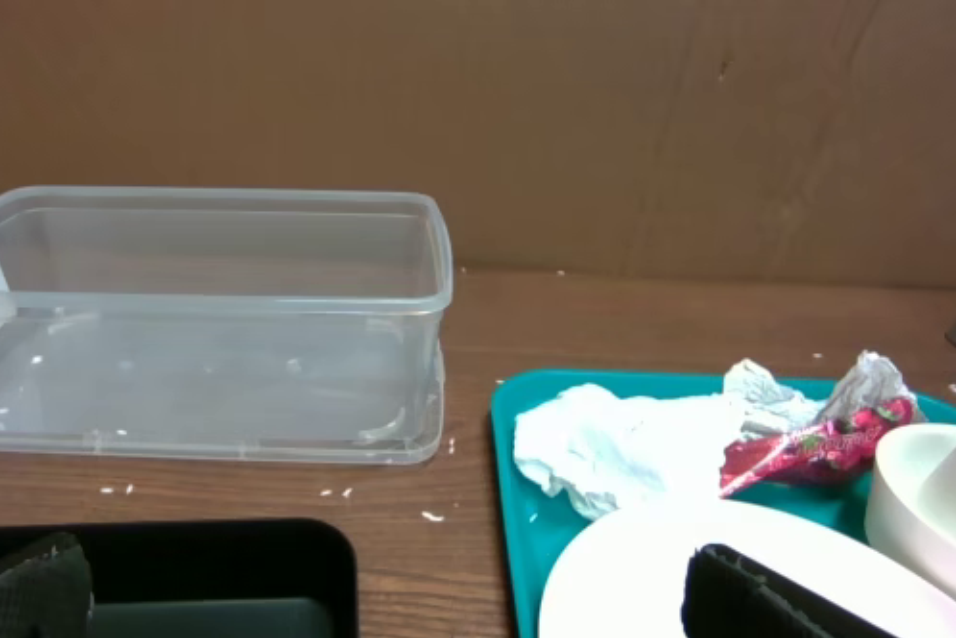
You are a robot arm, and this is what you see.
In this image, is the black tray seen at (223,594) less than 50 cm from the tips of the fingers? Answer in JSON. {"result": true}
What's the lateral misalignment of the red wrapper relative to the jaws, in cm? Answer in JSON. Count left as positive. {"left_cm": -22.5}
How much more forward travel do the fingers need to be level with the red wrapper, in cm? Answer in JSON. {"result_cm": 19.6}
